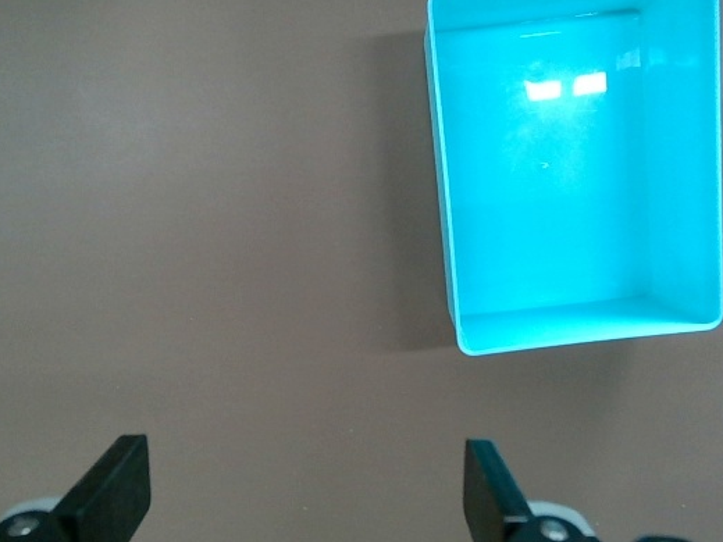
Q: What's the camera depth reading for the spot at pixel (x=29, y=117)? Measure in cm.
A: 54.9cm
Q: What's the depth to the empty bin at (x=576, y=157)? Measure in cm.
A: 56.2cm
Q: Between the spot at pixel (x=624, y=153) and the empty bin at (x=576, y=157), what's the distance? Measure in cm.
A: 5.0cm
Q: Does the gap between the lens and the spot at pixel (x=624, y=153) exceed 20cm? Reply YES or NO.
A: YES
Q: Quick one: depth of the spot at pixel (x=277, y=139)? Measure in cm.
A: 55.6cm
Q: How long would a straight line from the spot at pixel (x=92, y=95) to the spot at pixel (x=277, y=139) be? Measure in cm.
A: 19.9cm
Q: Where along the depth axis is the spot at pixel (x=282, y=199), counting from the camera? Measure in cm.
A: 56.7cm
